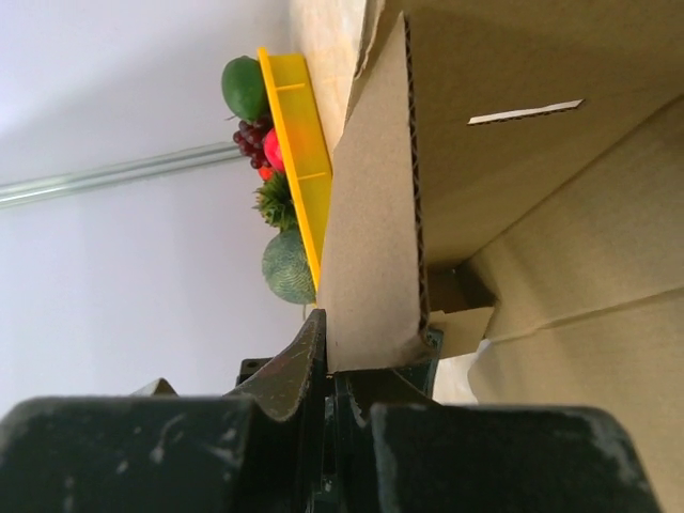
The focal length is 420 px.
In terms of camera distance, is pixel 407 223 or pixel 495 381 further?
pixel 495 381

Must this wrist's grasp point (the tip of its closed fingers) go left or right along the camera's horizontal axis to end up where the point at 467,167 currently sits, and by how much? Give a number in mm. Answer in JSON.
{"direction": "right", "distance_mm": 47}

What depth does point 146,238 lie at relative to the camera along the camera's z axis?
81.5 cm

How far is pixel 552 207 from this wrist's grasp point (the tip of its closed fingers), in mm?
105

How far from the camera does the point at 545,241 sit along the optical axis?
0.608 ft

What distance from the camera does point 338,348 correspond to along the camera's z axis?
0.336 feet

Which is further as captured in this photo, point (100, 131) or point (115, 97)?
point (100, 131)

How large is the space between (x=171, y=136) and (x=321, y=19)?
18.30 inches

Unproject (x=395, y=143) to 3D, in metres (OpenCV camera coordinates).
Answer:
(0.011, -0.024, 0.085)

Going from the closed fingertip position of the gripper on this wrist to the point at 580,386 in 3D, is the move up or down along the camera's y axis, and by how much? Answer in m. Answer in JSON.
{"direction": "down", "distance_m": 0.036}

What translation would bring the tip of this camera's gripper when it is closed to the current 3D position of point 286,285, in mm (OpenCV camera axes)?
(-75, 17, 450)

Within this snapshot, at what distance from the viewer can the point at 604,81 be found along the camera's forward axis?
0.357 ft

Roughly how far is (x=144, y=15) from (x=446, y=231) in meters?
0.57

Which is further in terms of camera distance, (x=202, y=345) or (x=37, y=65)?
(x=202, y=345)

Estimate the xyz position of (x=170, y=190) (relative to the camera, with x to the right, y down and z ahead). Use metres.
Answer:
(-0.349, -0.141, 0.849)

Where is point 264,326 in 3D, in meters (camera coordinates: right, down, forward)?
(-0.145, 0.124, 0.785)

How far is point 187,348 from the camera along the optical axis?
760mm

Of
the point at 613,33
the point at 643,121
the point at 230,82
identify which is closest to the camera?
the point at 613,33

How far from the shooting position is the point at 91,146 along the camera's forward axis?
0.77m

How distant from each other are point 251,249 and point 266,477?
2.661ft

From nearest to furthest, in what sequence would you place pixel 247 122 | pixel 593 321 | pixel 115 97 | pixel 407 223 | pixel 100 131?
pixel 407 223
pixel 593 321
pixel 247 122
pixel 115 97
pixel 100 131

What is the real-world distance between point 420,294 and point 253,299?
75.6 centimetres

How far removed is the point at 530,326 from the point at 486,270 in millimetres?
42

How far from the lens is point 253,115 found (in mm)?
577

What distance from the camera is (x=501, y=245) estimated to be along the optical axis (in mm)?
220

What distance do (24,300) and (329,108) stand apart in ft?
2.21

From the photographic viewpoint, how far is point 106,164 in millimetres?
823
